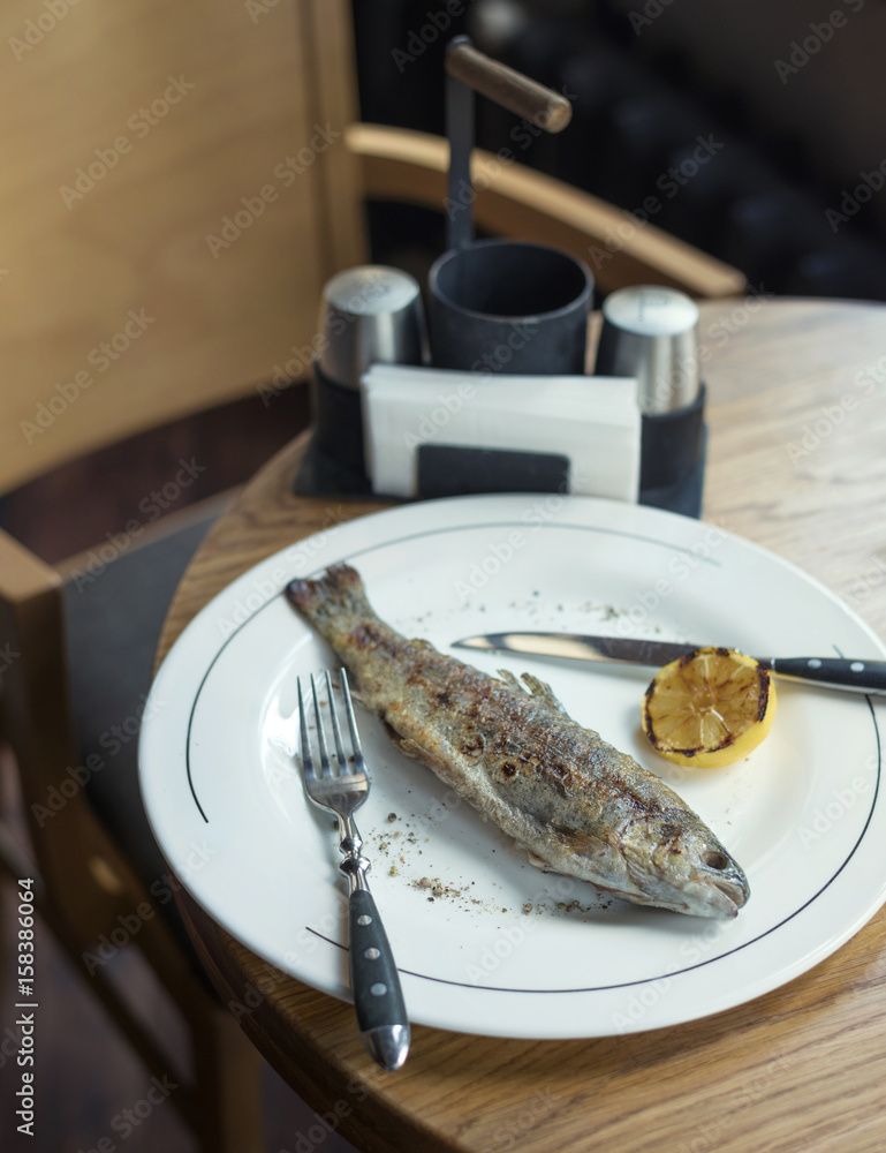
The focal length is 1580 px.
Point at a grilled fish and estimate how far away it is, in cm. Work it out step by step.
Pixel: (525, 762)
Edge pixels: (287, 589), (736, 911)
Apparent size = sqrt((736 - 287)^2 + (911 - 589)^2) = 553 px
True size ≈ 22.8 cm
Depth = focal length * true size / apparent size = 1580 * 22.8 / 553 = 65.1 cm
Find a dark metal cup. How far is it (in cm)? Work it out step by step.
Pixel: (509, 309)
Edge pixels: (429, 303), (587, 315)
Apparent size = sqrt((587 - 429)^2 + (315 - 303)^2) = 158 px
True size ≈ 8.2 cm
Depth = focal length * true size / apparent size = 1580 * 8.2 / 158 = 82.0 cm
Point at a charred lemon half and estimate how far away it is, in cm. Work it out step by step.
Pixel: (709, 708)
Edge pixels: (643, 730), (774, 686)
Apparent size = sqrt((774 - 643)^2 + (730 - 686)^2) = 138 px
True size ≈ 5.9 cm
Depth = focal length * true size / apparent size = 1580 * 5.9 / 138 = 67.6 cm
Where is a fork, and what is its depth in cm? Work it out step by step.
Pixel: (356, 866)
Edge pixels: (311, 676), (391, 1067)
Apparent size = sqrt((391 - 311)^2 + (1067 - 676)^2) = 399 px
True size ≈ 14.9 cm
Depth = focal length * true size / apparent size = 1580 * 14.9 / 399 = 59.0 cm
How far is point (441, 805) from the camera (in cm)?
66.4
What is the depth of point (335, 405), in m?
0.830
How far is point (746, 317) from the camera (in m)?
0.954
